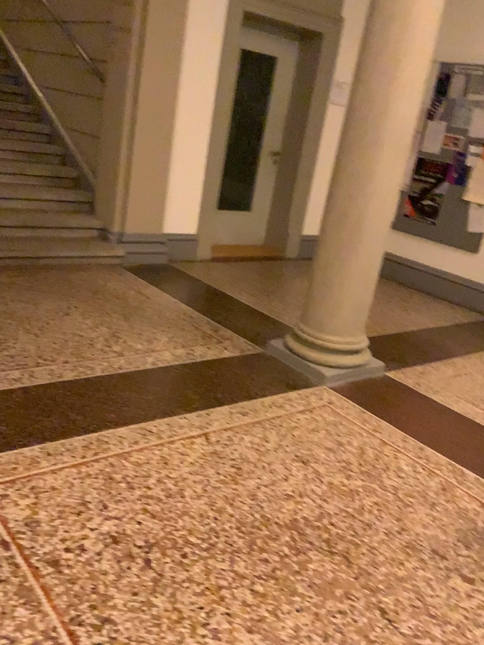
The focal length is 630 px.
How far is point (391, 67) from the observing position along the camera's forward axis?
3.22m

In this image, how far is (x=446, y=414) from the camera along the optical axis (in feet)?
11.5

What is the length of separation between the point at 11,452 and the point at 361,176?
223 cm

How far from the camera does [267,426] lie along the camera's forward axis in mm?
2978

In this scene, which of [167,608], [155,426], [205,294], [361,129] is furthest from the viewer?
[205,294]

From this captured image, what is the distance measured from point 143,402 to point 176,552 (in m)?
1.05

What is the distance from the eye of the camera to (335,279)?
358 cm

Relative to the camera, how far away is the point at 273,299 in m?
4.98

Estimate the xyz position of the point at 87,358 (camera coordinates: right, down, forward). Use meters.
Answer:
(-0.83, 0.19, 3.36)

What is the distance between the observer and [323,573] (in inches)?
81.3

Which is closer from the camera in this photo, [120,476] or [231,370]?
[120,476]

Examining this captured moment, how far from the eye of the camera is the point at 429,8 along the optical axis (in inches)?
124

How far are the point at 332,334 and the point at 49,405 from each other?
168 centimetres

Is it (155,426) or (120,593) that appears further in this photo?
(155,426)

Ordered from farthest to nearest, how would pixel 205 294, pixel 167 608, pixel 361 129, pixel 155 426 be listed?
1. pixel 205 294
2. pixel 361 129
3. pixel 155 426
4. pixel 167 608

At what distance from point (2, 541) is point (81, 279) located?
9.77 feet

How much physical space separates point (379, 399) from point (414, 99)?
1.62 m

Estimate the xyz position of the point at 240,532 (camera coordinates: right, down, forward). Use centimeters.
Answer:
(0, 74, 219)

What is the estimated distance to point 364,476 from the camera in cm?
270

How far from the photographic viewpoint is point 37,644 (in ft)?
5.30

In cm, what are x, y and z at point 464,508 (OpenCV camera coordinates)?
(92, 77, 260)

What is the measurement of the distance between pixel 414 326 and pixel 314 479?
8.73 feet
